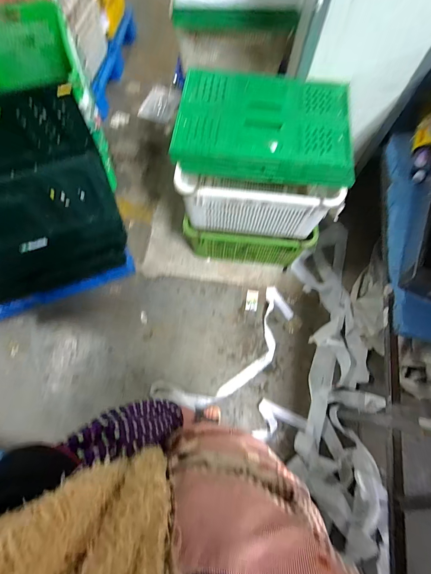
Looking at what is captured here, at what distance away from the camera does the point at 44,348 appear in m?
1.262

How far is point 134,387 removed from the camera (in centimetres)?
121.5

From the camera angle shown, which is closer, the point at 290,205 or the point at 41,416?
the point at 290,205

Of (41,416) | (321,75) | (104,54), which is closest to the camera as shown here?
(321,75)

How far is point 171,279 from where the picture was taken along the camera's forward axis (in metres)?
1.407

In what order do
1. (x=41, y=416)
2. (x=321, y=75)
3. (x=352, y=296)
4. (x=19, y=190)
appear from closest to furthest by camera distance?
1. (x=19, y=190)
2. (x=321, y=75)
3. (x=41, y=416)
4. (x=352, y=296)

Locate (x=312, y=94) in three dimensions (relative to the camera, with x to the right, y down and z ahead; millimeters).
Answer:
(341, -676, 983)

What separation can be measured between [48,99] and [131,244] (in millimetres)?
678

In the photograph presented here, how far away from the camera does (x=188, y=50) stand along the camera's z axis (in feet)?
4.510

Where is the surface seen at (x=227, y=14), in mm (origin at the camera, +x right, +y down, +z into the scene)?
(53, -1223, 1258)

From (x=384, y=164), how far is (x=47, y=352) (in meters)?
1.660

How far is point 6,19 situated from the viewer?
1.205 metres

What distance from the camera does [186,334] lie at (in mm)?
1316

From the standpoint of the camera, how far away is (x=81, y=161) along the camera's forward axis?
79.3 cm

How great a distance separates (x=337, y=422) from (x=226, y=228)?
3.044ft

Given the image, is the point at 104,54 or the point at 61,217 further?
the point at 104,54

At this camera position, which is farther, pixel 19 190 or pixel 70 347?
pixel 70 347

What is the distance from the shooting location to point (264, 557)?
192 mm

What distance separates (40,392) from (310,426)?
1146 millimetres

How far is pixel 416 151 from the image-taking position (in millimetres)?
1056

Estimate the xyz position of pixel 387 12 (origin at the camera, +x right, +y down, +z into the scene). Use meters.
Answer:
(0.501, -0.801, 0.818)

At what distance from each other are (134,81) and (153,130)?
16.78 inches

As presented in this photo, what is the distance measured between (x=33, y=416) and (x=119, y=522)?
124.8 centimetres
